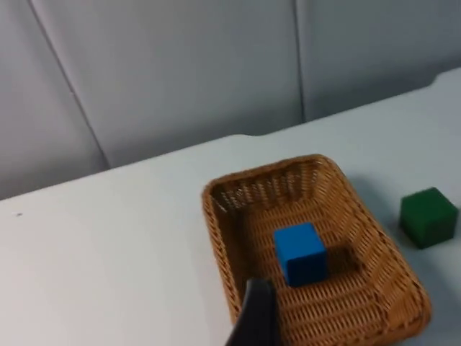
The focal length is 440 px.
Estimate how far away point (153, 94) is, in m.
0.794
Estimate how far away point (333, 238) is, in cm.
59.3
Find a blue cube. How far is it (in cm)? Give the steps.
Pixel: (299, 252)
Edge pixels: (294, 225), (309, 283)
Span in the image = sqrt((309 - 294)^2 + (283 - 225)^2) = 60 px
Actual span ≈ 7.2 cm
Distance from the camera = focal length * actual span / span in the image = 440 * 7.2 / 60 = 52.8 cm
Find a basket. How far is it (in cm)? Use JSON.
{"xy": [216, 231], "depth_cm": 56.2}
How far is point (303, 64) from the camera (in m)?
0.825
